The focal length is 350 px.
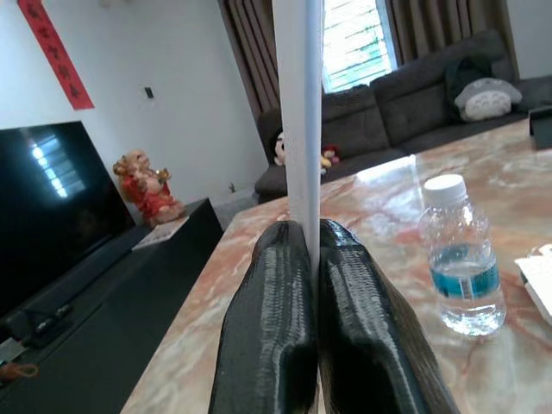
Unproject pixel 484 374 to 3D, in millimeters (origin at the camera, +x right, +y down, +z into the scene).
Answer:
(150, 126, 254)

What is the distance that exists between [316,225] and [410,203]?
21.43 inches

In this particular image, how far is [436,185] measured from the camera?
272 millimetres

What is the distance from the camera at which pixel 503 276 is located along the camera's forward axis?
0.34 meters

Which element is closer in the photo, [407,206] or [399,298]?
[399,298]

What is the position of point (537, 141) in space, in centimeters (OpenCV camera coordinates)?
(44.9, -10.6, 60.5)

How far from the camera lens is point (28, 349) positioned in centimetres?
92.7

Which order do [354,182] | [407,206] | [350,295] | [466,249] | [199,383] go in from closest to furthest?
[350,295], [466,249], [199,383], [407,206], [354,182]

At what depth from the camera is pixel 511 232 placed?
401 millimetres

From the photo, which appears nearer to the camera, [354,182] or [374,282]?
[374,282]

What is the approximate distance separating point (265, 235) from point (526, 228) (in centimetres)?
42.7

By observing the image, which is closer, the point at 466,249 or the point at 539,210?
the point at 466,249

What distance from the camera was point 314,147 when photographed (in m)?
0.07

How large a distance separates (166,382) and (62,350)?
0.72 meters

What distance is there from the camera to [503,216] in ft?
1.45

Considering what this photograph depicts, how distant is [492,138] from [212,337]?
0.70m

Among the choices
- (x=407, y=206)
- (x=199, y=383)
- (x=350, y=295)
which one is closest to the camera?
(x=350, y=295)

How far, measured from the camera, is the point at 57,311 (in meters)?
1.03

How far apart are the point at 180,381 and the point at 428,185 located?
1.040 feet

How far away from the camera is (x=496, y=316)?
284 mm

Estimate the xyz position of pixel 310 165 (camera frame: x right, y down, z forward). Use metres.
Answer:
(0.007, -0.008, 0.071)

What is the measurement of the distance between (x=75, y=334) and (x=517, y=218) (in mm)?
1059

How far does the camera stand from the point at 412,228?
497 mm
